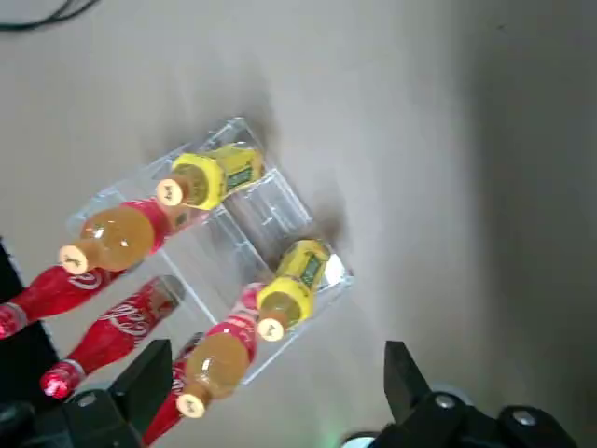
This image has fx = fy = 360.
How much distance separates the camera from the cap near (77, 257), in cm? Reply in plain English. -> Approximately 32.5cm.
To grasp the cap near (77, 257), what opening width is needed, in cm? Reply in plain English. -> That'd be about 3.4cm.
